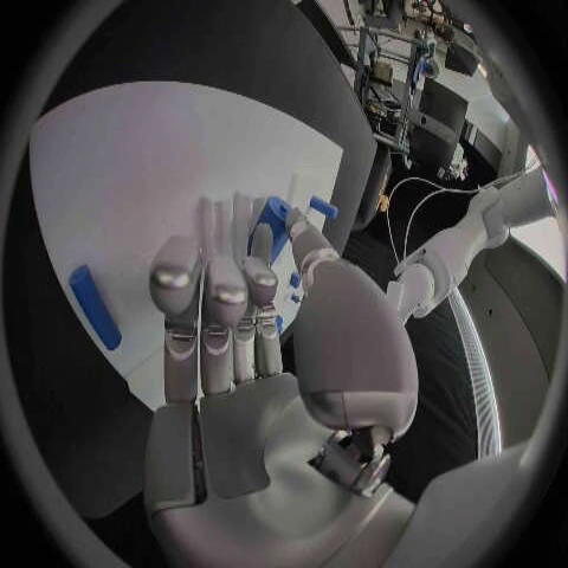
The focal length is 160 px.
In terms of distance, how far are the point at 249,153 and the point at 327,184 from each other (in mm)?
184

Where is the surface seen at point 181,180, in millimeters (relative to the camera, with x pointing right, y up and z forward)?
(-66, 56, 87)

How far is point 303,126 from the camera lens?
14.7 cm

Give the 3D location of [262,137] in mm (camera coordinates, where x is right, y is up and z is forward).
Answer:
(-15, 104, 118)

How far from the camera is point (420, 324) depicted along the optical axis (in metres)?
1.302

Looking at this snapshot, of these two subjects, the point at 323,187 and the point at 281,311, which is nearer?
the point at 323,187

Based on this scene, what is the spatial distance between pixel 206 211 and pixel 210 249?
2.9 centimetres

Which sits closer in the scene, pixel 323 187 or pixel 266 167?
pixel 266 167

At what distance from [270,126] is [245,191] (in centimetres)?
5.5

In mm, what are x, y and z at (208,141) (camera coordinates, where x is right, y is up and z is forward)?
(-49, 80, 88)

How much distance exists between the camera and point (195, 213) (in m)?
0.107

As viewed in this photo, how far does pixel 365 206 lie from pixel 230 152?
4.673 ft

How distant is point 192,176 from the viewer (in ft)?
0.301

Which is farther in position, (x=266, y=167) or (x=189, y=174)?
(x=266, y=167)

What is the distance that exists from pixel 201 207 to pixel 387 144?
1.262m

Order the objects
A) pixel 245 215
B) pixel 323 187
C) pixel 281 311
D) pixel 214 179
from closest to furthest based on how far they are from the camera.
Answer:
1. pixel 214 179
2. pixel 245 215
3. pixel 323 187
4. pixel 281 311

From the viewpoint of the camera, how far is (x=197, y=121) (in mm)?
74

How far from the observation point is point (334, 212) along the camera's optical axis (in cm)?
20.5

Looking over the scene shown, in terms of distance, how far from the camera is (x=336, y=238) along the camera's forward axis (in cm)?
49.1

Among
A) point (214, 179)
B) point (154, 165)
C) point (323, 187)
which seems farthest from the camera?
point (323, 187)

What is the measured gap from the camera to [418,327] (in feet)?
4.186

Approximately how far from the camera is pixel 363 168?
0.423 metres

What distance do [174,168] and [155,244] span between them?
4.4 cm
